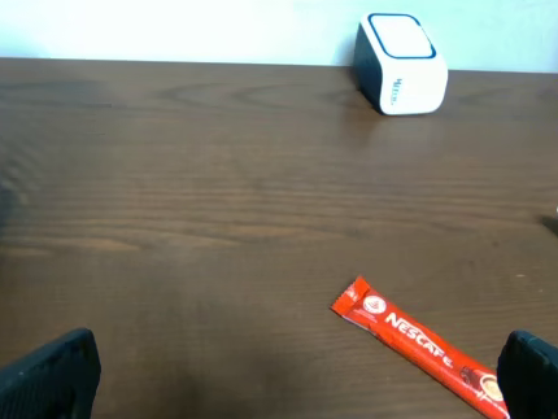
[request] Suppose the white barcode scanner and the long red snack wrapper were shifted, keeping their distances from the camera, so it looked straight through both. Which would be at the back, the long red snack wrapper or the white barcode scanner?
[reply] The white barcode scanner
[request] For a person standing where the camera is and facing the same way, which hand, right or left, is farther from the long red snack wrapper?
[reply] Left
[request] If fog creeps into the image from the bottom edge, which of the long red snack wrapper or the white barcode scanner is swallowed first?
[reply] The long red snack wrapper
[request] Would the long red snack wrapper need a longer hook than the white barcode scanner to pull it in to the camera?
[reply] No
